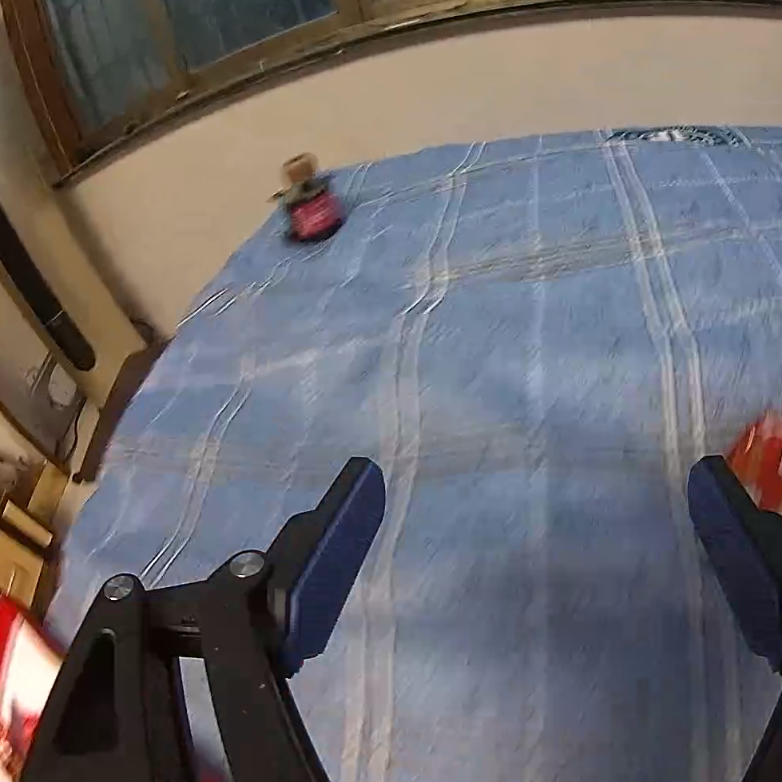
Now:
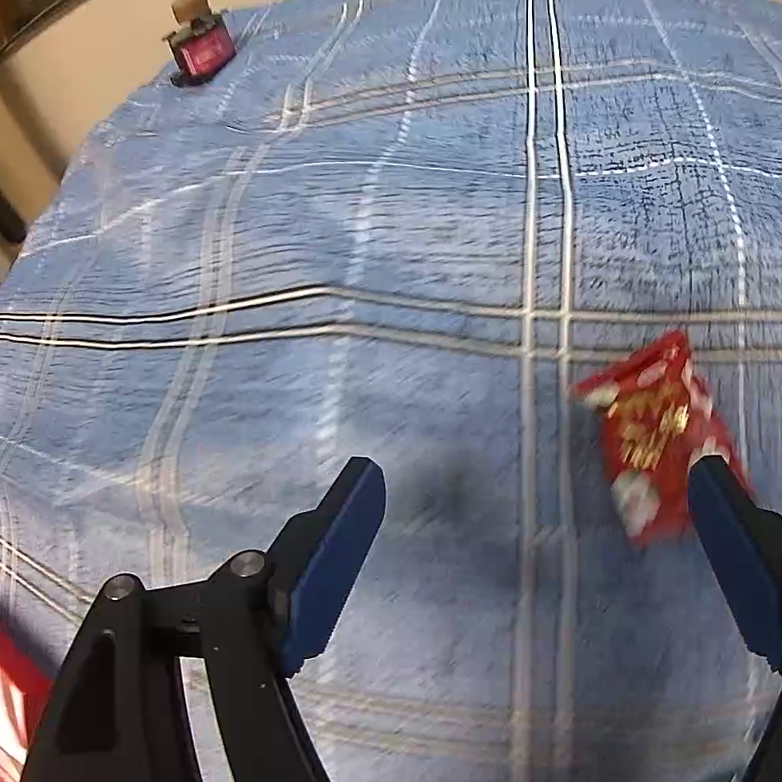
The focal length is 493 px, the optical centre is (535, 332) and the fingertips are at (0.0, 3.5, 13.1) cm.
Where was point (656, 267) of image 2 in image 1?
[760, 389]
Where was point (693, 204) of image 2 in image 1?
[780, 339]
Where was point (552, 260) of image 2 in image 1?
[685, 397]
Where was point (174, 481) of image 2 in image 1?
[388, 592]
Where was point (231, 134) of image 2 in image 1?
[377, 296]
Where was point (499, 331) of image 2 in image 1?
[653, 453]
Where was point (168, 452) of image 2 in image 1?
[380, 570]
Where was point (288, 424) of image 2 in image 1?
[500, 542]
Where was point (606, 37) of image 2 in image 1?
[687, 201]
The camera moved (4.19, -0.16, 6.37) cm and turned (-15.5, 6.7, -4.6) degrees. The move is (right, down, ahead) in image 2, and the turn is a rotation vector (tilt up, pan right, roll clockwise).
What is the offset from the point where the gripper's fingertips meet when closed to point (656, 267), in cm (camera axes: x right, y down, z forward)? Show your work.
Match in image 1: (760, 389)
Lens distortion: too large to triangulate
Depth by eye ≈ 19.0 cm
Right of the camera ≈ 4.8 cm
Down from the camera ≈ -2.6 cm
Offset = (right, down, depth) − fingertips = (4.8, -2.6, 19.0) − (0.0, 3.5, 13.1) = (4.8, -6.1, 5.9) cm
Between the fingers? no
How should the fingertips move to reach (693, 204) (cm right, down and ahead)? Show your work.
Match in image 1: (780, 339)
Lens distortion: too large to triangulate
Depth by eye ≈ 19.6 cm
Right of the camera ≈ 6.7 cm
Down from the camera ≈ -5.4 cm
Offset = (right, down, depth) − fingertips = (6.7, -5.4, 19.6) − (0.0, 3.5, 13.1) = (6.7, -8.9, 6.5) cm
Between the fingers? no
